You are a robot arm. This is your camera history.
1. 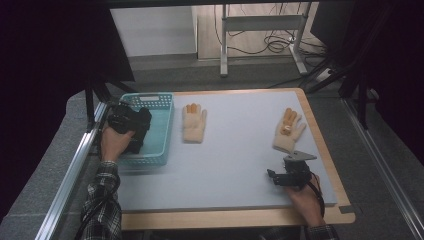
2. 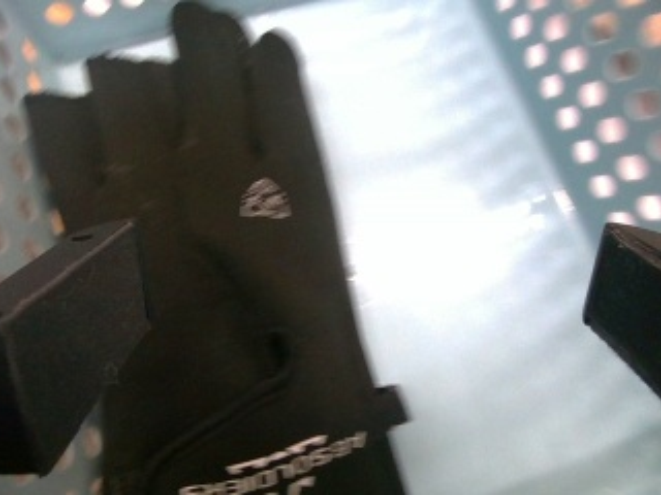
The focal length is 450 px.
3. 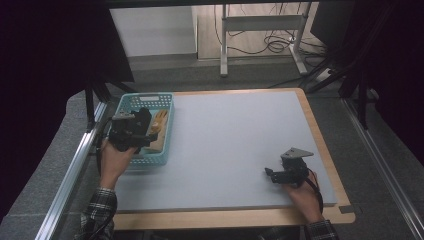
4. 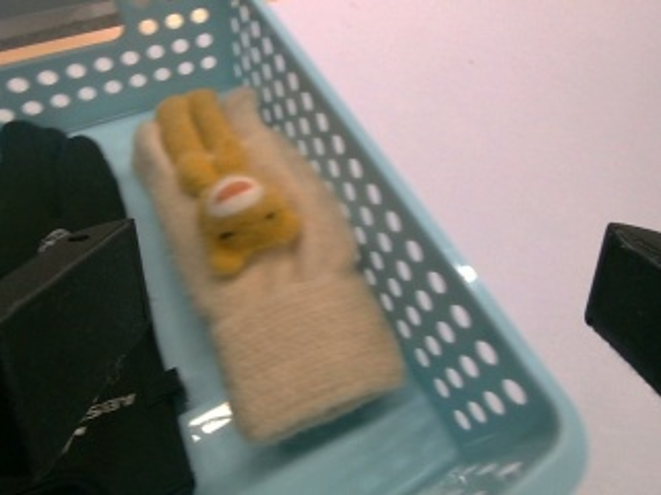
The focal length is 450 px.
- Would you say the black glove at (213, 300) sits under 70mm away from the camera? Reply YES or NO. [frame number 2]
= NO
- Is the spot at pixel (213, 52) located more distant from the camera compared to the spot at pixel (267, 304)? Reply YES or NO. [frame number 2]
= YES
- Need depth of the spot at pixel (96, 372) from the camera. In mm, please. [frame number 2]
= 70
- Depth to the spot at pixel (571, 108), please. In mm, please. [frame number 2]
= 165
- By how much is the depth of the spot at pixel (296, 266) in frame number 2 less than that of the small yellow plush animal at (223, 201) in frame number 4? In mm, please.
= 41
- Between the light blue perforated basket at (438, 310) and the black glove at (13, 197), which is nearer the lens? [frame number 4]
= light blue perforated basket
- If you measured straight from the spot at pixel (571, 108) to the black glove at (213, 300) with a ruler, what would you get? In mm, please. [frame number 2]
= 145
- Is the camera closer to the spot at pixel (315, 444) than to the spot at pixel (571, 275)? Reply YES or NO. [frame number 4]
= YES
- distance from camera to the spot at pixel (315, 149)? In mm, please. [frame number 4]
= 219
